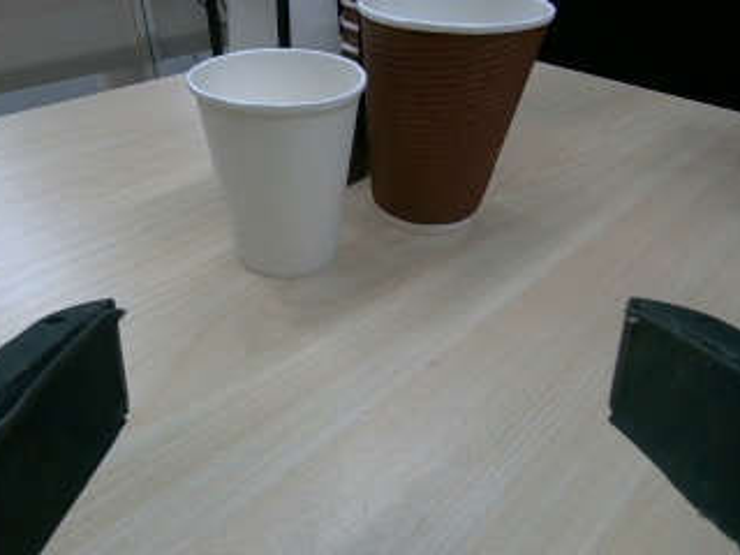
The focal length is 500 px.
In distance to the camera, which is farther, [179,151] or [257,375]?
[179,151]

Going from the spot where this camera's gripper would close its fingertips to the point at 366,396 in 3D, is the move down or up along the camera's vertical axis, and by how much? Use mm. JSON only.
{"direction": "down", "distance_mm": 38}

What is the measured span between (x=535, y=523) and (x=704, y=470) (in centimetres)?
10.2

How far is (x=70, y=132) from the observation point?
0.37 m

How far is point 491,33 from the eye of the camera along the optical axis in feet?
0.70

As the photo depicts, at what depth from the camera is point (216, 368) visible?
0.655ft

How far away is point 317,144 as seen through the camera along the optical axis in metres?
0.20

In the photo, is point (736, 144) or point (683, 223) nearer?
point (683, 223)

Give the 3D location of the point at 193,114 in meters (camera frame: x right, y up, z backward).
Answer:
(-0.146, 0.134, -0.402)

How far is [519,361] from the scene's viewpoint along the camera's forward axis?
21.4 centimetres

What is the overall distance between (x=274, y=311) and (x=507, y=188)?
17.9 centimetres

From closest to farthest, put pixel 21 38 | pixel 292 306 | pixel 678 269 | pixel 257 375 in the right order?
pixel 257 375 < pixel 292 306 < pixel 678 269 < pixel 21 38

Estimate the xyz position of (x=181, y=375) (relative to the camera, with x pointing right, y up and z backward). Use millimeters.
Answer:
(-76, -40, -196)

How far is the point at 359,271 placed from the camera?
0.25 metres

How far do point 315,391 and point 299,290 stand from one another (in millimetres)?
61

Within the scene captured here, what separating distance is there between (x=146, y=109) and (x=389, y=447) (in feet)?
1.18

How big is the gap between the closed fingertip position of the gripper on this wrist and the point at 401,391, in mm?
92

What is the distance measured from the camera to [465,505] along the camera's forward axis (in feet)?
0.54

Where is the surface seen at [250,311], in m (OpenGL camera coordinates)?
(-0.055, -0.015, -0.227)

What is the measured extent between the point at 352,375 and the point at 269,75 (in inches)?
5.85

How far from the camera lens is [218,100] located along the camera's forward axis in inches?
7.46

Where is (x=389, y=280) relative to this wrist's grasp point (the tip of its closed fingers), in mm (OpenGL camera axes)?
(9, 6, -136)

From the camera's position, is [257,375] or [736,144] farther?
[736,144]

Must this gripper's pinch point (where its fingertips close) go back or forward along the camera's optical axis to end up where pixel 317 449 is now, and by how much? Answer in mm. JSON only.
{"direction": "forward", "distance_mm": 61}

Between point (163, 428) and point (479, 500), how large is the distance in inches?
4.44

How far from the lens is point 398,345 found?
216mm

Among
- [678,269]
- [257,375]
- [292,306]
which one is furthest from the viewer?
[678,269]
